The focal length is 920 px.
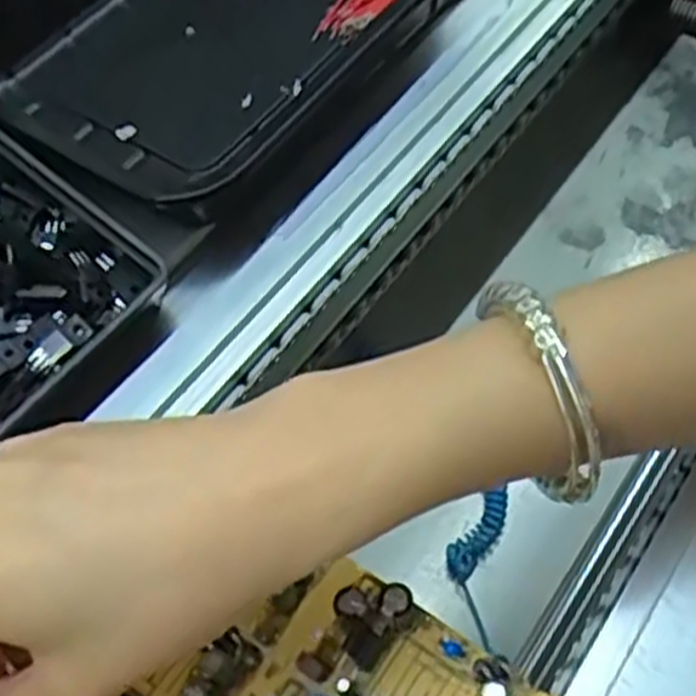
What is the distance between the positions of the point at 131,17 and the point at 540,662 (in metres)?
0.337

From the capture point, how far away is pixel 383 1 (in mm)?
419

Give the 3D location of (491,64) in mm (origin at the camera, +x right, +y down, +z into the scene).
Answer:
(66, -130, 414)

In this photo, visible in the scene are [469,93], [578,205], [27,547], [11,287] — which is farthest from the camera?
[578,205]

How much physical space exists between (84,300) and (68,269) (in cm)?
1.4

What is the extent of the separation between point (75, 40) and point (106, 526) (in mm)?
284

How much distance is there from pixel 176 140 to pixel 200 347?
0.306 feet

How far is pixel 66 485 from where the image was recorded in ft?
0.746

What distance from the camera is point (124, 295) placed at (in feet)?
1.106

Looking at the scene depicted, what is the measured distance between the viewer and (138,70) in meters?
0.411

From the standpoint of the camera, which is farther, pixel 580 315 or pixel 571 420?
pixel 580 315

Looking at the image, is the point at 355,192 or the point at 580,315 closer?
the point at 580,315

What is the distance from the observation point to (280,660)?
0.289m

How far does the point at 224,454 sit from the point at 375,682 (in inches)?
3.92

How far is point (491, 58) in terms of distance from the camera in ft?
1.364

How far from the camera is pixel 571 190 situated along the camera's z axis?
51.2 cm

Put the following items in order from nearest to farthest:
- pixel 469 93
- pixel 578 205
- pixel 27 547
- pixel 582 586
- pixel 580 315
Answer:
pixel 27 547, pixel 580 315, pixel 582 586, pixel 469 93, pixel 578 205

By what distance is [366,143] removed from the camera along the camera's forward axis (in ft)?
1.266

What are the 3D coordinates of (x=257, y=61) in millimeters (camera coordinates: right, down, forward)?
(-41, -130, 414)

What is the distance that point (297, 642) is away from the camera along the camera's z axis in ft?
0.952

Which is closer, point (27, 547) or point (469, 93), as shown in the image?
point (27, 547)

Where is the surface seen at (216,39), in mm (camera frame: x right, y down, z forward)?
(-61, -143, 423)

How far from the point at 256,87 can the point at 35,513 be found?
0.240 meters
